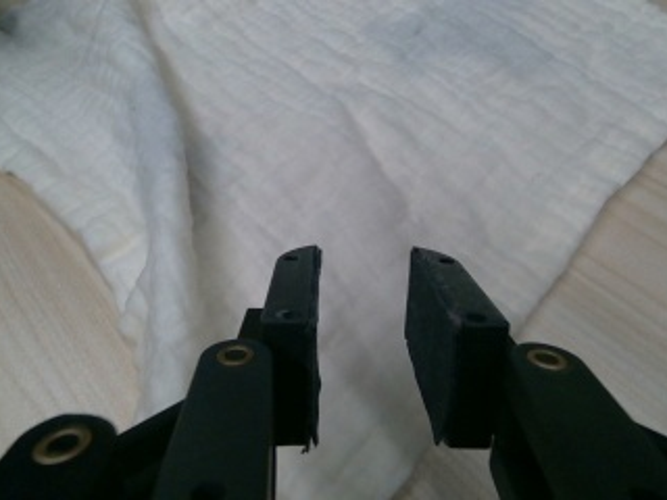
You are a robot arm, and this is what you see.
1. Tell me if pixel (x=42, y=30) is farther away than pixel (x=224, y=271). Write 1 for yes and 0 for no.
1
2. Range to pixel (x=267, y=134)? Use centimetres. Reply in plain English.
From where the picture was taken, pixel (x=267, y=134) is about 18.1 cm away.
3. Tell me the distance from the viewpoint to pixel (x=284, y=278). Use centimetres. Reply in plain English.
The photo places pixel (x=284, y=278) at a depth of 8.6 cm.
